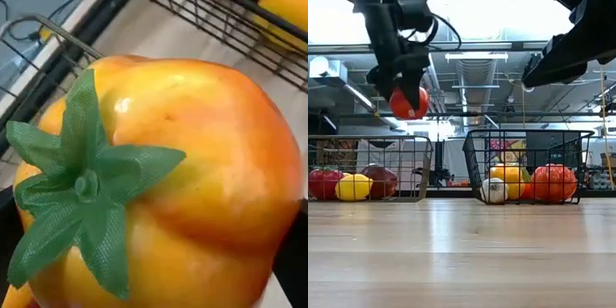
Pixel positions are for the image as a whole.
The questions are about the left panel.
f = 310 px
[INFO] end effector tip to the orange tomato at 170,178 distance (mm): 45
